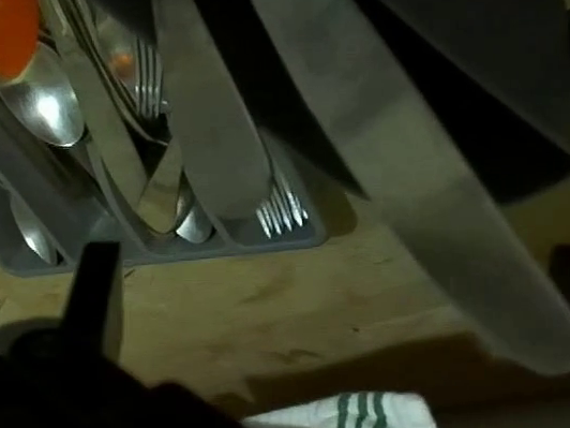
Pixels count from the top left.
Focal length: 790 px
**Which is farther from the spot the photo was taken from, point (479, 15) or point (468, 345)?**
Point (468, 345).

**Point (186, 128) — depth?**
0.193 metres.

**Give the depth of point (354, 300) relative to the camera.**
0.522 metres.

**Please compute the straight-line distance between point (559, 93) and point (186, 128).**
0.095 metres.

